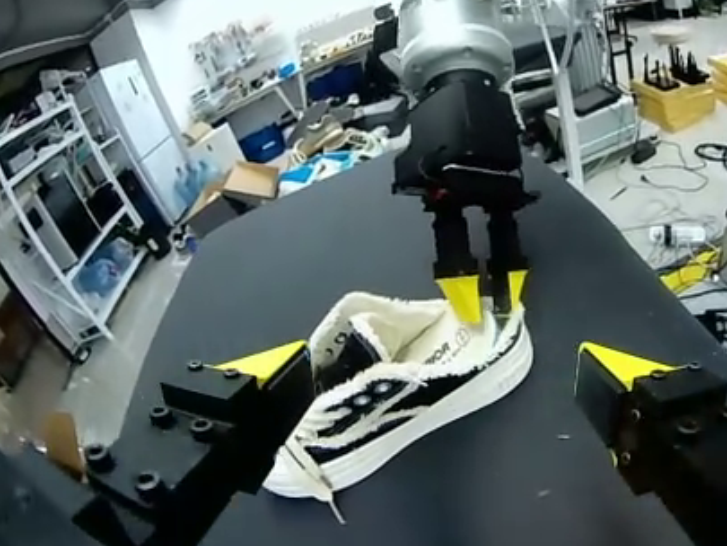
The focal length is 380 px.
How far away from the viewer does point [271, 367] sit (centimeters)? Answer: 9.9 centimeters
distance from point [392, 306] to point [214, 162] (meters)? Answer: 3.798 meters
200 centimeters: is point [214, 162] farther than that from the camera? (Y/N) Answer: Y
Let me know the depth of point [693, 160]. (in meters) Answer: 1.278 meters
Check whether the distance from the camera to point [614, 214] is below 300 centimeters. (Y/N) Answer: Y
